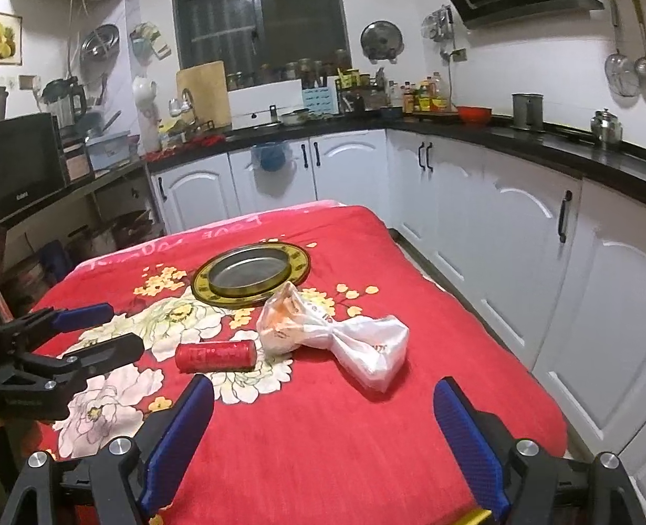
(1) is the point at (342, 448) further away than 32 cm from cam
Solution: Nope
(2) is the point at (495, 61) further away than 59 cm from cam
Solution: Yep
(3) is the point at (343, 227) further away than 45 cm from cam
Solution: Yep
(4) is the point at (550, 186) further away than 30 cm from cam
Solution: Yep
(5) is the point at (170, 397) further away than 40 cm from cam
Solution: Nope
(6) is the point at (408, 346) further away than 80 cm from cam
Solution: Nope
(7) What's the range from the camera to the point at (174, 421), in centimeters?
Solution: 8 cm
